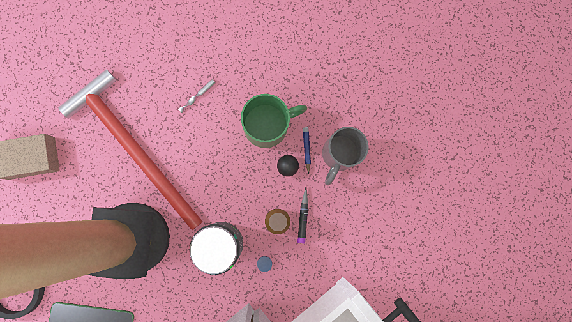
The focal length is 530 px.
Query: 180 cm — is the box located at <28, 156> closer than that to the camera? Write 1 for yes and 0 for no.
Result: 1
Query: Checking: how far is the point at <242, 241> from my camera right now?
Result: About 95.0 cm.
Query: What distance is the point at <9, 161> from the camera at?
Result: I'd estimate 91.5 cm.
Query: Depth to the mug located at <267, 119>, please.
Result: Around 98.2 cm.
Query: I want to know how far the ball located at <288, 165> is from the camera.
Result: Roughly 94.0 cm from the viewpoint.
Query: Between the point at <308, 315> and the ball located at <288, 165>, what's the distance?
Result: 35.0 cm or so.
